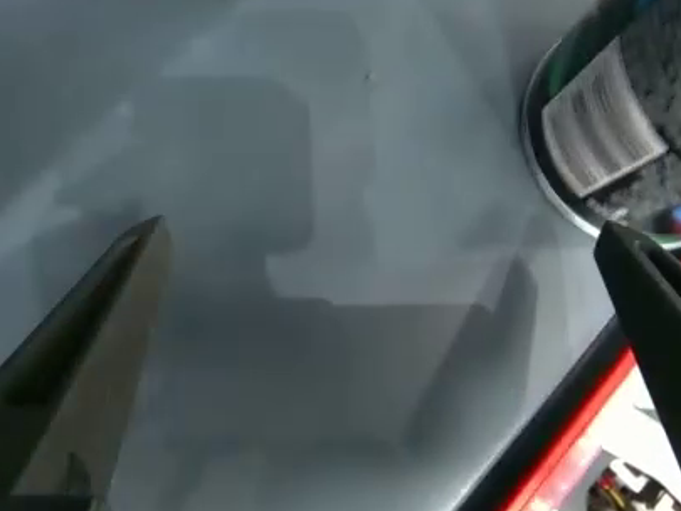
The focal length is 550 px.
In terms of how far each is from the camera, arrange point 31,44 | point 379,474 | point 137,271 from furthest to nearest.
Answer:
point 31,44
point 379,474
point 137,271

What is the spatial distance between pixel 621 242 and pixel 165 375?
10.7 cm

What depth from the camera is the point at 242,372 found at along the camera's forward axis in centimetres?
13.2

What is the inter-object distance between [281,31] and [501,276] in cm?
8.9

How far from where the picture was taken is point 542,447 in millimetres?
132

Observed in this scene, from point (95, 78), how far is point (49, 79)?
0.039 feet

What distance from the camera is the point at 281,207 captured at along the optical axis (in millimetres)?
142

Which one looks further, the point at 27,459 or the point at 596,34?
the point at 596,34

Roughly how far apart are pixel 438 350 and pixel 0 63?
0.137 m

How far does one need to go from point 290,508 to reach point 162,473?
0.031 metres

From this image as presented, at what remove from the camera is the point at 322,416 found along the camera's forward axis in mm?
131

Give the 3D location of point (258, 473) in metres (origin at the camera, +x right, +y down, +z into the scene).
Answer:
(-0.019, 0.051, 0.127)

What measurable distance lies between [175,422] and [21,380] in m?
0.052

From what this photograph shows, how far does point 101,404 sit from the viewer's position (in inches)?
3.60

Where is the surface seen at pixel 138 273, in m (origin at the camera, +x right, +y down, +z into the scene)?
(-0.040, 0.004, 0.108)

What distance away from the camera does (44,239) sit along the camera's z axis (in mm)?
137

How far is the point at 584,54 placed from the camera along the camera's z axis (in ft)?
0.401

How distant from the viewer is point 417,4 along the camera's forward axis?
156 millimetres

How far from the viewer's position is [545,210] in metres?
0.144

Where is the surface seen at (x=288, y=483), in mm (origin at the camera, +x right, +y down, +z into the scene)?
(-12, 53, 127)

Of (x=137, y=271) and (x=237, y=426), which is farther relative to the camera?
(x=237, y=426)

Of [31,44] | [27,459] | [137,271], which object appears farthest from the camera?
[31,44]

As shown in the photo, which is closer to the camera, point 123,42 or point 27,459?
point 27,459
